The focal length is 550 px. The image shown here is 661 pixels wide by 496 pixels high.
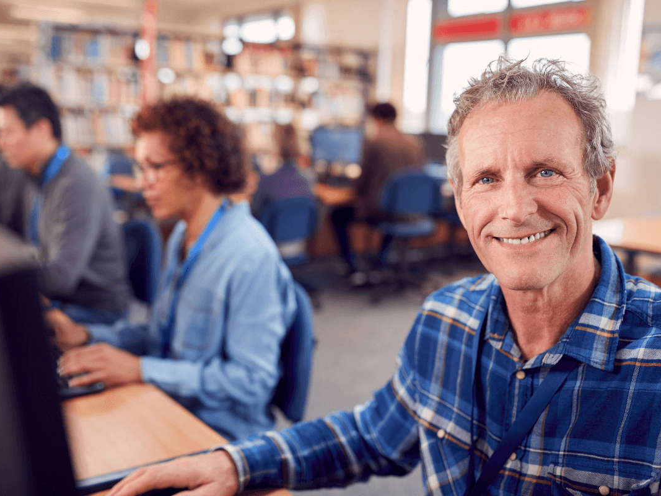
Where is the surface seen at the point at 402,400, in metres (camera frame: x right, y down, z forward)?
(0.13, 0.27, 0.98)

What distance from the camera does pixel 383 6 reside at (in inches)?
327

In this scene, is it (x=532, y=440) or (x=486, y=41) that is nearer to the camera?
(x=532, y=440)

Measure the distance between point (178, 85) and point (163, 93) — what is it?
0.74ft

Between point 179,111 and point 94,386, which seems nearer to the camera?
point 94,386

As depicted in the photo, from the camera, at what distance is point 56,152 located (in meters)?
2.31

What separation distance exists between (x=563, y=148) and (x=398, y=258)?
4355mm

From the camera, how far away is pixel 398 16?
8.06 metres

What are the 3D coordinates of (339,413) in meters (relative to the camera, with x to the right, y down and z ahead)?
(0.02, 0.31, 1.04)

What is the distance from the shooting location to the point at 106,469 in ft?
3.03

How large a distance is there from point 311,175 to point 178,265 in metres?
3.92

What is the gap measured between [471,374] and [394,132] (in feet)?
13.7

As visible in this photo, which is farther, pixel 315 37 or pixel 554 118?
pixel 315 37

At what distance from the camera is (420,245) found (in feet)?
20.3

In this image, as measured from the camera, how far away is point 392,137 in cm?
483

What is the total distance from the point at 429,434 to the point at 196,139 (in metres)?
1.04

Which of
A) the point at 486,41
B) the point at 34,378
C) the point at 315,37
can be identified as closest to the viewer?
the point at 34,378

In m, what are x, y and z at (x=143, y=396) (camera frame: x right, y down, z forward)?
(-0.40, 0.32, 1.18)

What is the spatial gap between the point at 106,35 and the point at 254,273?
4.94 m

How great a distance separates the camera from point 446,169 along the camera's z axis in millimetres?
950

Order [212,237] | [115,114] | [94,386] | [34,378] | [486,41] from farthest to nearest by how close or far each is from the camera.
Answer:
[486,41], [115,114], [212,237], [94,386], [34,378]

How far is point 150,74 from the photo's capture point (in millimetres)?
3962

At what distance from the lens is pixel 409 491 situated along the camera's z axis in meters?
2.11
